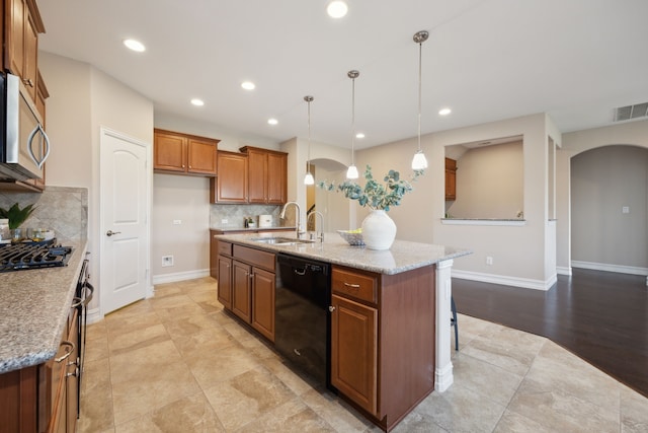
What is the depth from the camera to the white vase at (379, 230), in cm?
198.9
